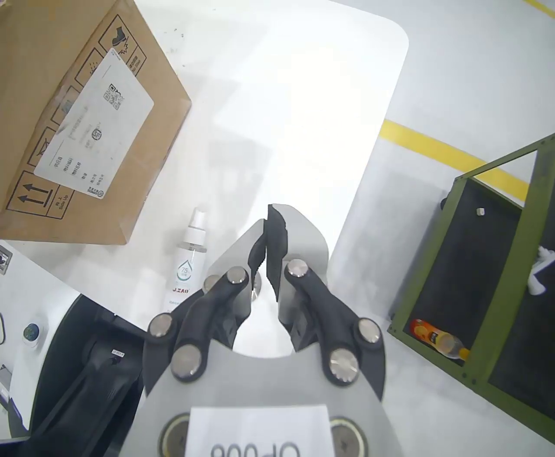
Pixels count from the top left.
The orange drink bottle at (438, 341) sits 58.7 cm from the camera.
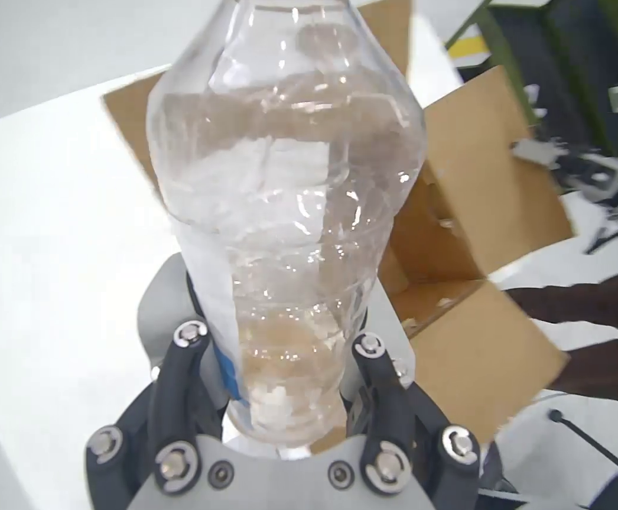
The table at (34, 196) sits 37.4 cm from the camera.
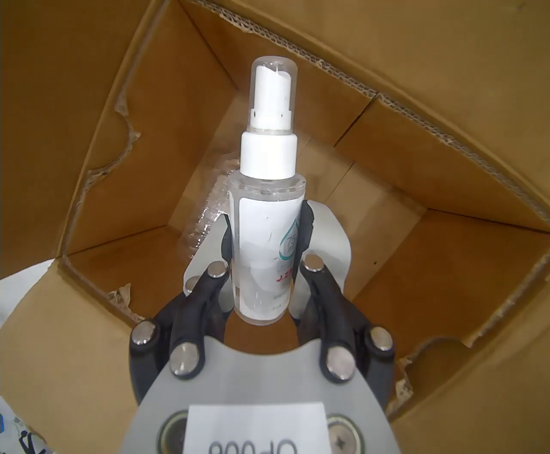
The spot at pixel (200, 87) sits 20.3 cm from the camera.
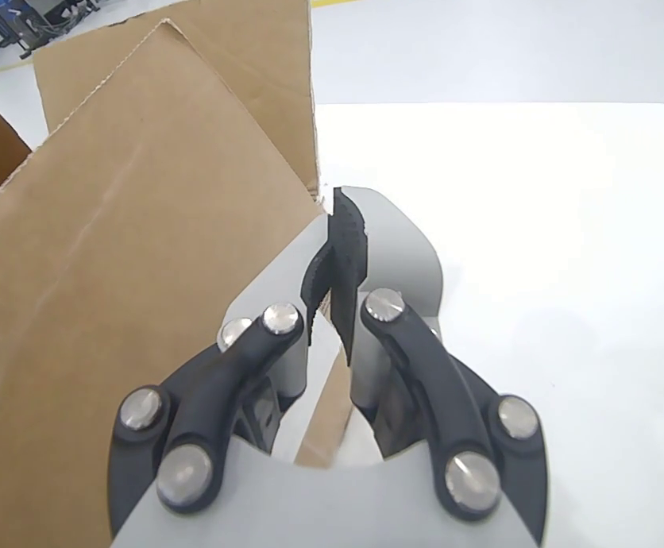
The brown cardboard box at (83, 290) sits 12.0 cm from the camera.
